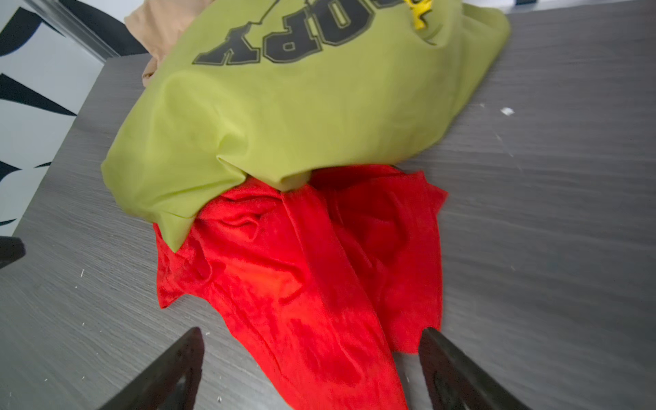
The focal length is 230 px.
Between the spot at (354,390) and the spot at (529,148), which is nearer the lens?
A: the spot at (529,148)
B: the spot at (354,390)
=> B
Of the spot at (183,390) and the spot at (393,46), which sits deeper in the scene?
A: the spot at (393,46)
B: the spot at (183,390)
=> A
What is the depth value of the spot at (504,17)?
A: 175.6 centimetres
B: 42.0 centimetres
C: 20.6 centimetres
D: 85.9 centimetres
=> C
Of the spot at (86,138) and the spot at (246,262), which one is farther from the camera?
A: the spot at (86,138)
B: the spot at (246,262)
=> A
Next, the distance between the spot at (354,390) and the spot at (504,17).
A: 49.5 centimetres
B: 31.3 centimetres
=> B
